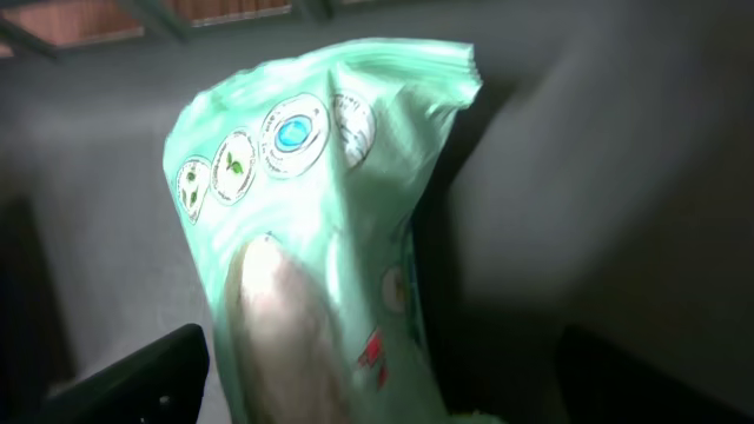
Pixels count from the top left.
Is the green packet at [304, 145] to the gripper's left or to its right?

left

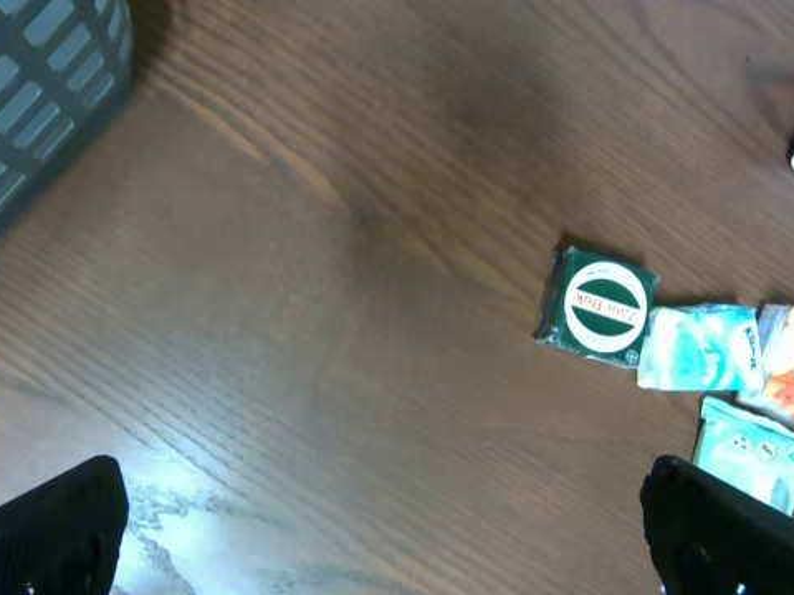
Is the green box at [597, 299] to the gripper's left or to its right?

right

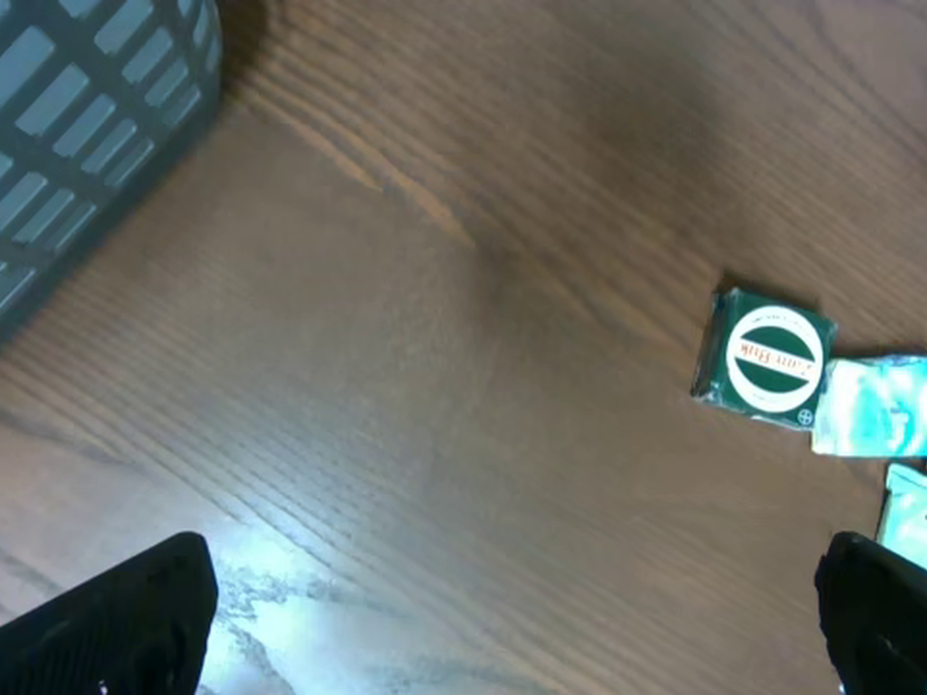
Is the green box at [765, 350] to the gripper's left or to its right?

right

